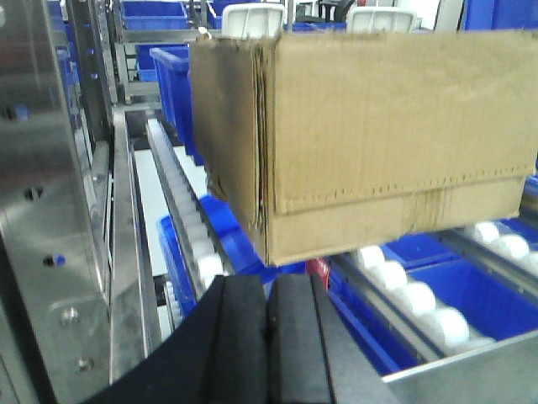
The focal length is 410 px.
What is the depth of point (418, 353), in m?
0.310
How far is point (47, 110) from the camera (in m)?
0.233
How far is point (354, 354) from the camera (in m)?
0.080
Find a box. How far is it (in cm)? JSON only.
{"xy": [378, 143], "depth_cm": 35.7}
